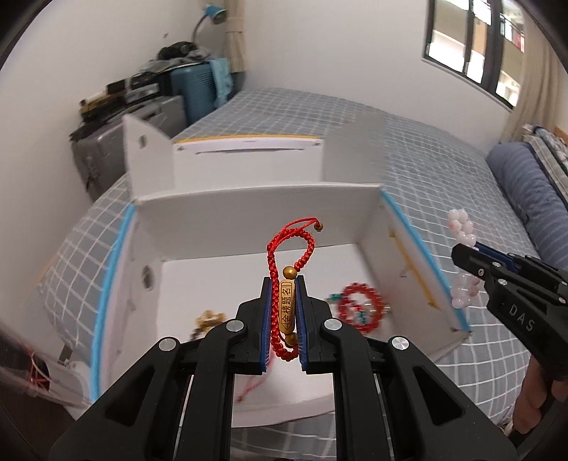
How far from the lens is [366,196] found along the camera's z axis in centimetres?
28.9

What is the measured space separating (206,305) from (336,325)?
23.5 cm

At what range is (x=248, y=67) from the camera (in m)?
0.99

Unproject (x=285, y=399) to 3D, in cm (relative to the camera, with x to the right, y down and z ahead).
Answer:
(0.4, 18.7, 19.3)

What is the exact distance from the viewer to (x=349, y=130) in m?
0.36

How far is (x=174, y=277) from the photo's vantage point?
28.8cm

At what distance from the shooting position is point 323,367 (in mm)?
62

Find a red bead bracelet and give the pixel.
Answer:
[360,309]

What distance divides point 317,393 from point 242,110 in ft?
3.37

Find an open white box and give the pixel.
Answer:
(249, 220)

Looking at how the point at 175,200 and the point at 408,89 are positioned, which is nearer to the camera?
the point at 175,200

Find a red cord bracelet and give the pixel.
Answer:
(284, 312)

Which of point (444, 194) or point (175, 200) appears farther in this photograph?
point (444, 194)

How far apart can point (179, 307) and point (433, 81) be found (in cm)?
141.5

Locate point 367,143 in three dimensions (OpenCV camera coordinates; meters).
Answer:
(0.137, -0.143, 0.310)

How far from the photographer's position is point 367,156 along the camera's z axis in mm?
316

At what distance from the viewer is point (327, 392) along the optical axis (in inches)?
7.86

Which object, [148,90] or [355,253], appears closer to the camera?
[355,253]

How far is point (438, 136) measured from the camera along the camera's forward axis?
84.2 cm

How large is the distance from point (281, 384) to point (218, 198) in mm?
230
